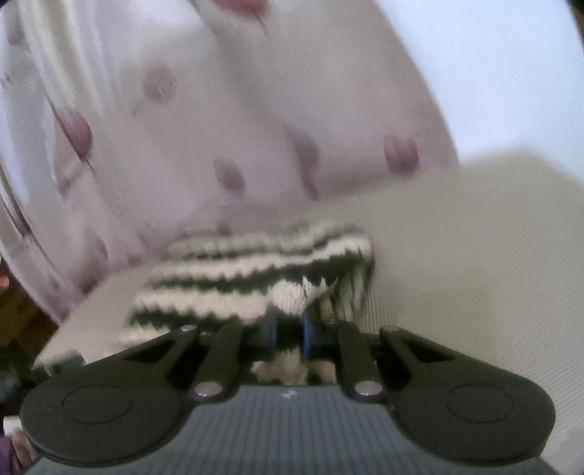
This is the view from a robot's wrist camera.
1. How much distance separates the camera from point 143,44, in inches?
13.1
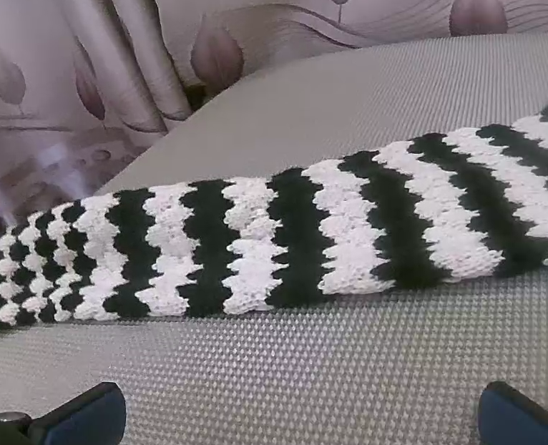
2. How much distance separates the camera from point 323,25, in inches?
21.0
